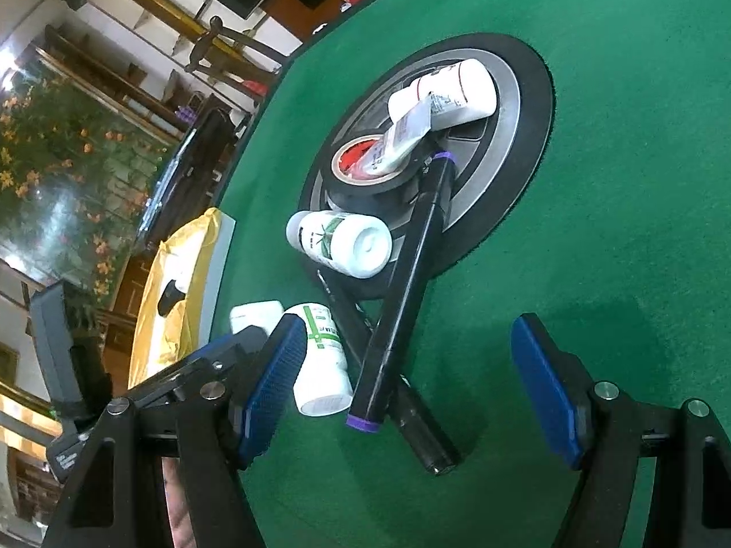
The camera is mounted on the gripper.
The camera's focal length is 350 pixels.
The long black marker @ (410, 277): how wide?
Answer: ~1.6 cm.
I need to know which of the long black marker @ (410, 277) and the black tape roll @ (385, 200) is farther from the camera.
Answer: The black tape roll.
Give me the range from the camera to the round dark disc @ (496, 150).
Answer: ~18.2 cm.
